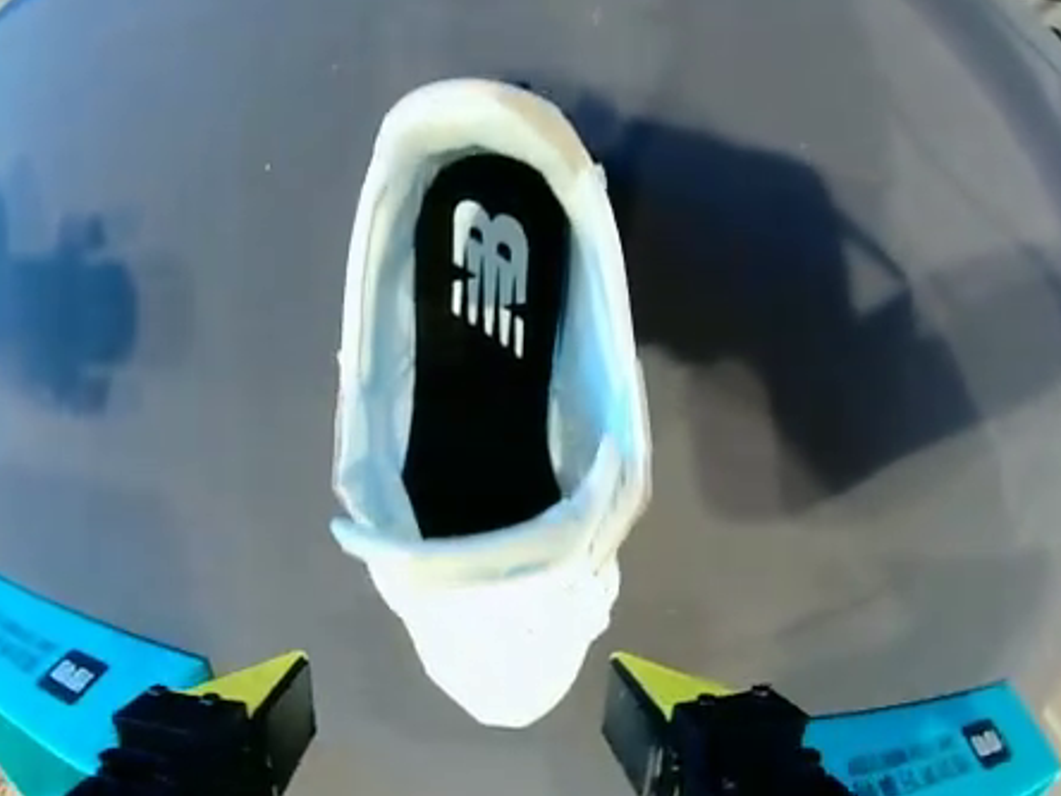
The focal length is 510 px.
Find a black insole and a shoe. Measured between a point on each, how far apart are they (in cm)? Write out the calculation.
Black insole: at (491, 235), depth ~ 17.6 cm
Shoe: at (491, 431), depth ~ 21.0 cm
Difference across the image ~ 7.2 cm
Depth difference = 21.0 - 17.6 = 3.4 cm
Straight-line distance = sqrt(difference across the image**2 + depth difference**2) = sqrt(7.2**2 + 3.4**2) = 8.0 cm
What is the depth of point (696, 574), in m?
0.255
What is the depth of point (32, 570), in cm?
36.7
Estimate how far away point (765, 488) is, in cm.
23.2
